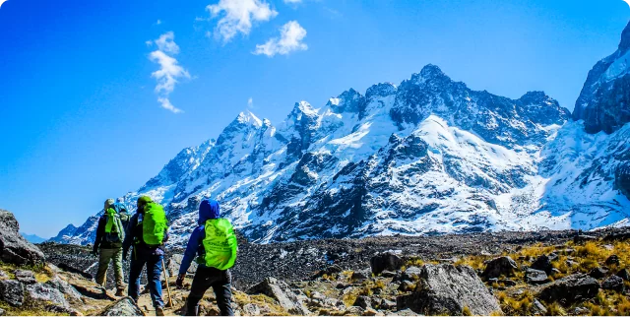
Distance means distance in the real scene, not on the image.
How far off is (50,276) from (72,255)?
2916 centimetres

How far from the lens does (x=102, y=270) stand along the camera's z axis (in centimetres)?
1288

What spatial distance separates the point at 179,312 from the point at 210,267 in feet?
12.2

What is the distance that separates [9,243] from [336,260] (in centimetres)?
2743

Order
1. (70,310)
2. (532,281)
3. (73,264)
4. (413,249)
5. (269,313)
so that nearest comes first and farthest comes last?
(70,310) < (269,313) < (532,281) < (73,264) < (413,249)

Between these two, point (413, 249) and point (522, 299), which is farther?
point (413, 249)

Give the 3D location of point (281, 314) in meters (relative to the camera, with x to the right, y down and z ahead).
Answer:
(-0.92, 4.22, 10.45)

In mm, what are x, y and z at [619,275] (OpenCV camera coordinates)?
(9982, 3822, 12672)

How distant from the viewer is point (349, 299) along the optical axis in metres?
16.3

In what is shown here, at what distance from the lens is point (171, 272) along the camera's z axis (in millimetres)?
20328

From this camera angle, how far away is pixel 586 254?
17.1 meters

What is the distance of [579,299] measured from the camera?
441 inches

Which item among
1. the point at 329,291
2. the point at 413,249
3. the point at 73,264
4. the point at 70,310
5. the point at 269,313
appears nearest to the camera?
the point at 70,310

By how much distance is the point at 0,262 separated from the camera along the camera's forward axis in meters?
10.5

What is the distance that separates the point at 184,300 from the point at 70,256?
29249mm

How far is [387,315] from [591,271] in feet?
28.3

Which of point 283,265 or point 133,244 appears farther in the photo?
point 283,265

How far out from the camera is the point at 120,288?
478 inches

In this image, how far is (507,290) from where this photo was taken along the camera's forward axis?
14.0 metres

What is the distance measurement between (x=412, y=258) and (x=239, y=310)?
1741 centimetres

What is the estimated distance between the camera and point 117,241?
40.4 ft

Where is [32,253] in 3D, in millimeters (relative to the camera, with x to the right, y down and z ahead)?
(-8602, 2898, 11797)

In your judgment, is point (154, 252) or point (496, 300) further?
point (496, 300)
